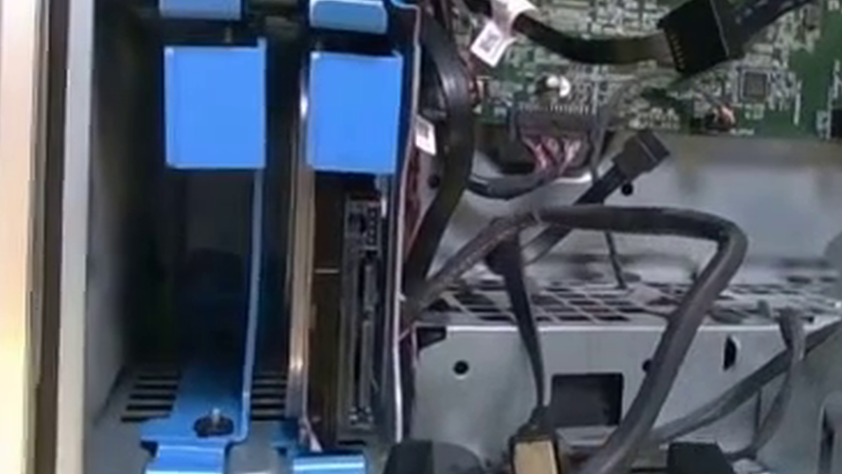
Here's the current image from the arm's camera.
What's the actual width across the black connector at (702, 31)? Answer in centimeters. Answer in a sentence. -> A gripper closing on the black connector at (702, 31) needs an opening of about 1.4 centimeters.
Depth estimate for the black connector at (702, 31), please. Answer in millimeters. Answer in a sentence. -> Looking through the camera, the black connector at (702, 31) is about 174 millimeters away.
